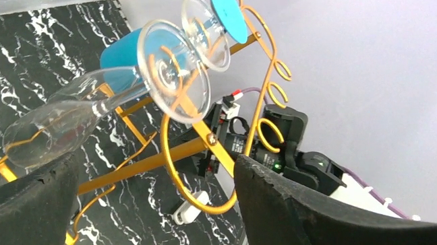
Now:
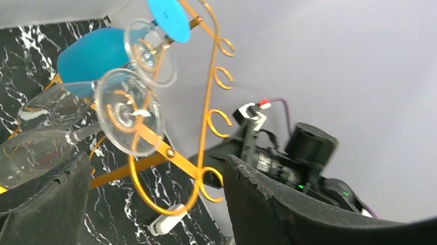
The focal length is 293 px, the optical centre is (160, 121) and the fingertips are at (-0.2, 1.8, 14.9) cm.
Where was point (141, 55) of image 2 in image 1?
[196, 35]
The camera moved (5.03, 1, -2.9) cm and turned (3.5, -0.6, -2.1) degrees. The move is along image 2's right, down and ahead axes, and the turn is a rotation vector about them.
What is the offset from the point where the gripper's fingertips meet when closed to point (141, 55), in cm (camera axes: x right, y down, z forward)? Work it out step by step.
Same point in image 1: (196, 35)
Lens distortion: small
Without the rotation = (196, 35) rotated by (-3.5, 0.6, 2.1) degrees = (201, 55)
Shift in x = 201 - 141 = 60 px
Pixels from centre = 201 - 160 = 41 px
Depth = (focal length * move right - pixels from centre * move ahead) / shift = (293 * 5.03 - 41 * (-2.9)) / 60 = (1473.79 - (-118.9)) / 60 = 1592.69 / 60 = 26.5 cm
Right of the camera = (x - centre x) * depth / focal length = (141 - 160) * 26.5 / 293 = -1.7 cm
Down from the camera = (y - centre y) * depth / focal length = (55 - 121) * 26.5 / 293 = -6.0 cm
Offset = (right, down, depth) - fingertips = (-1.7, -6.0, 26.5) - (-0.2, 1.8, 14.9) = (-1.5, -7.8, 11.6) cm
Between the fingers? no
